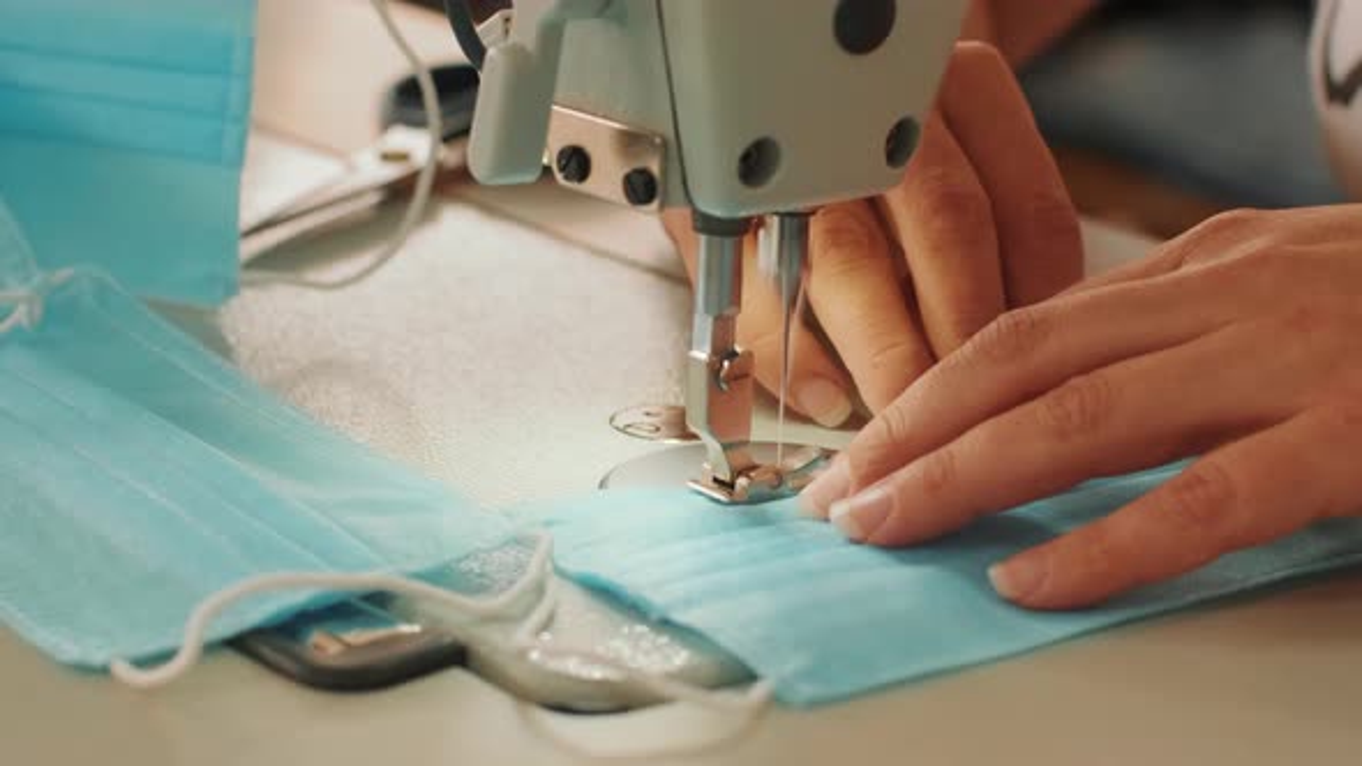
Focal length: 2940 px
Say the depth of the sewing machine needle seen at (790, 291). That's 52.3 centimetres.
